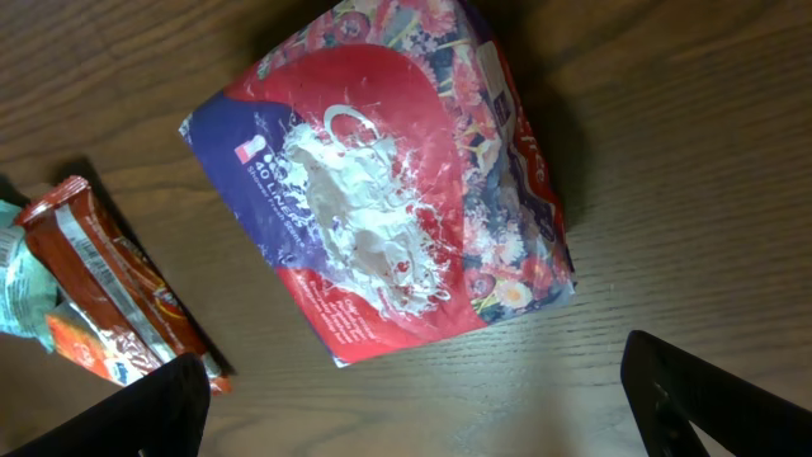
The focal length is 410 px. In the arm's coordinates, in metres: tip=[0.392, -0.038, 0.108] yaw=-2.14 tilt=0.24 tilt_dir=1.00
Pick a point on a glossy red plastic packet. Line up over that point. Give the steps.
Glossy red plastic packet: at (111, 281)
Where the gripper would land: (442, 257)
Error right in the picture ≈ -0.212 m
Error up in the picture ≈ -0.066 m
Picture right, in the arm's axes = (cos(yaw), sin(yaw)) = (cos(-2.14), sin(-2.14)) = (-0.539, -0.842)
Picture up, in the arm's axes = (-sin(yaw), cos(yaw)) = (0.842, -0.539)
Move = error right × picture right + error up × picture up = -0.212 × (-0.539, -0.842) + (-0.066) × (0.842, -0.539) = (0.059, 0.214) m
Goal = tip + move = (0.392, -0.038) + (0.059, 0.214) = (0.451, 0.176) m
Distance to move = √(0.059² + 0.214²) = 0.222 m
Already lined up (within 0.02 m)? 0.222 ≥ 0.02, so no
